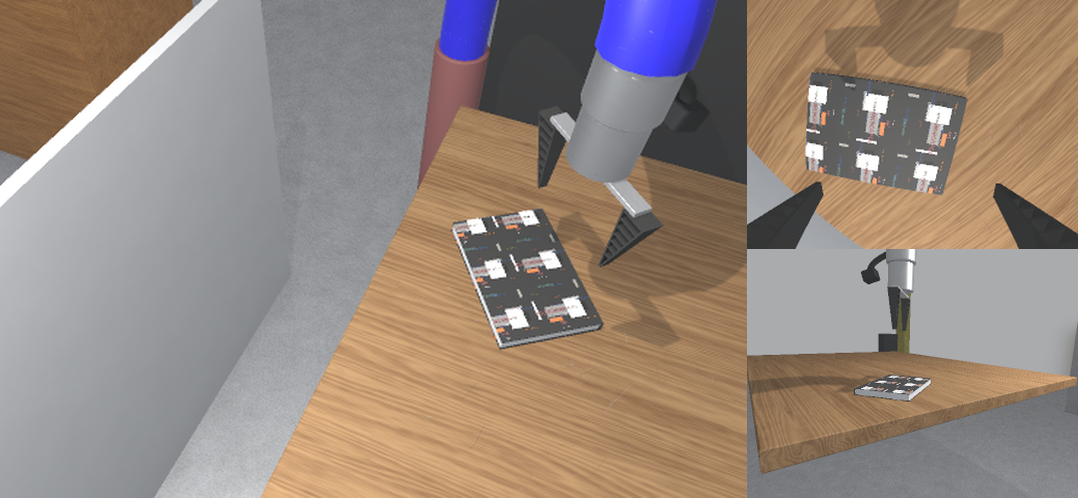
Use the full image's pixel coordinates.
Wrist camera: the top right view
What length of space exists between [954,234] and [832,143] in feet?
0.734

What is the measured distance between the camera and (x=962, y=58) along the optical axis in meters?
0.240

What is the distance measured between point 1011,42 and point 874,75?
169mm

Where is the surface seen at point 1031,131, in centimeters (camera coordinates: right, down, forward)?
(15.7, 0.8, 26.1)

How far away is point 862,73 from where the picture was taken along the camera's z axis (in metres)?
0.245

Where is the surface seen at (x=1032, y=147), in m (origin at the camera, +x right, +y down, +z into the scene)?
(0.164, 0.029, 0.266)

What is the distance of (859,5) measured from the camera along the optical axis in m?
0.225

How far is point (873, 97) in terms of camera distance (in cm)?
23.7

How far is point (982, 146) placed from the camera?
26.6 cm

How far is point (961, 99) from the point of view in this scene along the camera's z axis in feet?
0.777

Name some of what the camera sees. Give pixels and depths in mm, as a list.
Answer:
- book (882, 131): 246 mm

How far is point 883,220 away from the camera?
0.294 meters

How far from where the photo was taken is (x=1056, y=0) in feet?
0.711

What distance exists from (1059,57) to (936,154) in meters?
0.209
